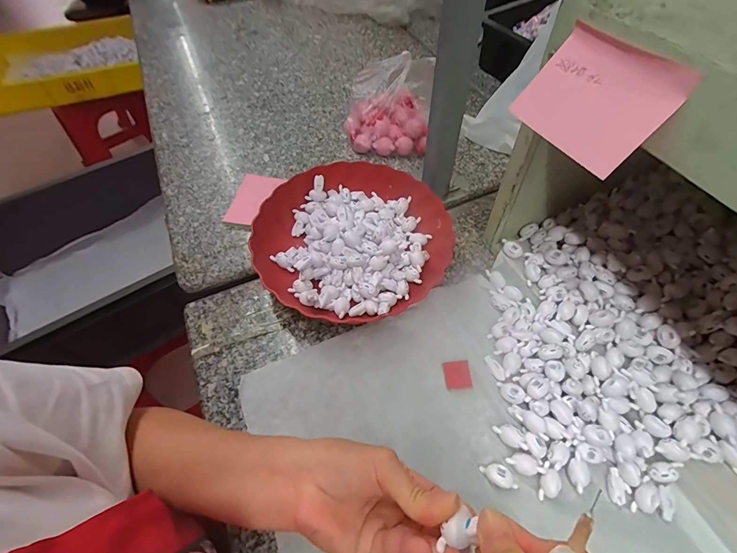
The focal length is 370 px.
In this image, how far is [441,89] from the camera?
0.418 metres

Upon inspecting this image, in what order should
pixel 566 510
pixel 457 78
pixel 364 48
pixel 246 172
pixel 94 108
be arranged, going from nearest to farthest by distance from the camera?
pixel 566 510 → pixel 457 78 → pixel 246 172 → pixel 364 48 → pixel 94 108

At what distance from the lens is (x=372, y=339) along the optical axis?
1.406 feet

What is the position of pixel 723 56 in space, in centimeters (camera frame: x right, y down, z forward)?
(20.4, -12.6, 21.3)

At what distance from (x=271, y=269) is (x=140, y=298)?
0.955 ft

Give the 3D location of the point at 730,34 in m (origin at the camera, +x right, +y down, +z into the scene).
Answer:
(0.220, -0.147, 0.225)

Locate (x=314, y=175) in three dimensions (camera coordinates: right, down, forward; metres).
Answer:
(-0.076, -0.140, 0.517)

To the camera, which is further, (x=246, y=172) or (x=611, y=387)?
(x=246, y=172)

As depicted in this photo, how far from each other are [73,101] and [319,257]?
1.657 meters

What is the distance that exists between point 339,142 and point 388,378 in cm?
42.5

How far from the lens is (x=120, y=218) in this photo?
0.848 metres

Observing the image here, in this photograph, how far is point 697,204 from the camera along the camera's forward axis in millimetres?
459

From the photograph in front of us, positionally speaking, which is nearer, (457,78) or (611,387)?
(611,387)

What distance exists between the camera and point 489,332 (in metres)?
0.427

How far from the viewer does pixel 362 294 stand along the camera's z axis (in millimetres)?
440

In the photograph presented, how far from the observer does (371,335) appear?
1.419 ft

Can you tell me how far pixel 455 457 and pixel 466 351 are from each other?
10.9 cm

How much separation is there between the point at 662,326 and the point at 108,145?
2.304m

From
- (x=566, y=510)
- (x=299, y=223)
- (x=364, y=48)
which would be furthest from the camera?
(x=364, y=48)

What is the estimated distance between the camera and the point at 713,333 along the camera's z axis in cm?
38.1

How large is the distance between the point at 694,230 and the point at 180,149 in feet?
2.503

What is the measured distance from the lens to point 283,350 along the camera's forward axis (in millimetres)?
428

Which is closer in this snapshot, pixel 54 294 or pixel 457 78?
pixel 457 78
